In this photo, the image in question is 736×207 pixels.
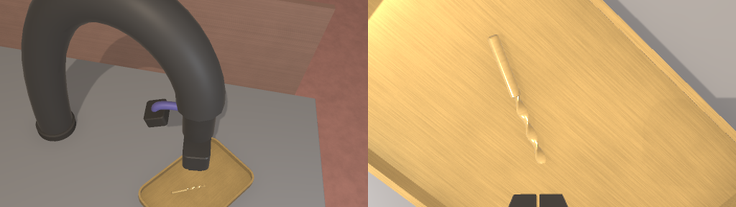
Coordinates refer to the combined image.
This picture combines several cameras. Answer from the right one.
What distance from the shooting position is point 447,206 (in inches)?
10.10

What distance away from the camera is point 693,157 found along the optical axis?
24.9 centimetres

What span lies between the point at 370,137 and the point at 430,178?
4.1 centimetres

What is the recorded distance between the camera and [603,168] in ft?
0.821

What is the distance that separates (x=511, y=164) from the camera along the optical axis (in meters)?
0.249

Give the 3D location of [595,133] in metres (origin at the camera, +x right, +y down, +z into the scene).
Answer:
(0.024, 0.017, 0.244)

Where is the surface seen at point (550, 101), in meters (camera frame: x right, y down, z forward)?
(-0.001, -0.001, 0.238)

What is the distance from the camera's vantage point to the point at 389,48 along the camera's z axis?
228mm

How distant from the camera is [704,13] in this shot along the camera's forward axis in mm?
228

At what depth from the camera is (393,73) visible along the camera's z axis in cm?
23.2

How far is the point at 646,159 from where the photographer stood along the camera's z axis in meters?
0.249

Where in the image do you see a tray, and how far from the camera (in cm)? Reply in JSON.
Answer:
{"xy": [572, 76], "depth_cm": 23.4}
